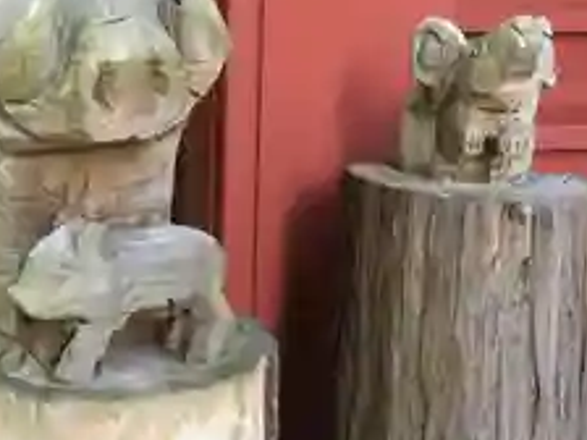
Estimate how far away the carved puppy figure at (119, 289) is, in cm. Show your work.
Endpoints: (14, 303), (228, 303)
Actual size ≈ 27.9 cm
Size in the image = 228 - 14 = 214 px
Focal length ≈ 1460 px
Distance = focal length * actual size / size in the image = 1460 * 27.9 / 214 = 190.3 cm
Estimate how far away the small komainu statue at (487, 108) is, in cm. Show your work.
Endpoints: (515, 15), (515, 179)
Actual size ≈ 23.3 cm
Size in the image = 179 - 15 = 164 px
Distance = focal length * actual size / size in the image = 1460 * 23.3 / 164 = 207.4 cm
